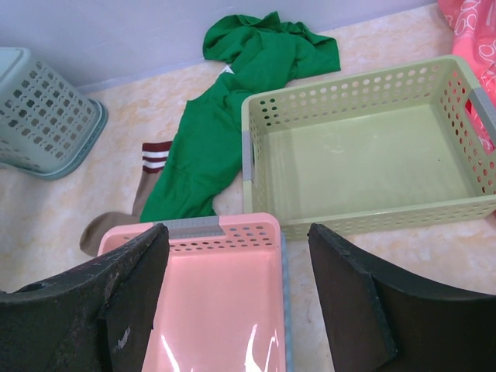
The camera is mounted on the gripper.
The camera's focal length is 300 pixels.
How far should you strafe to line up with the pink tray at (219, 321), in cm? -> 3.0 cm left, more or less.
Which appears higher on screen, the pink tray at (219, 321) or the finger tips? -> The finger tips are higher in the picture.
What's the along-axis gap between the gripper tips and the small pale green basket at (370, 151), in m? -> Approx. 0.245 m.
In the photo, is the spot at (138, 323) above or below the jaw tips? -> The spot at (138, 323) appears below the jaw tips in the photo.
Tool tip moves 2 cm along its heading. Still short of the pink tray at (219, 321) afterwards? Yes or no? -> yes
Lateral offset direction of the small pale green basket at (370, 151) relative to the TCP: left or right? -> Right!
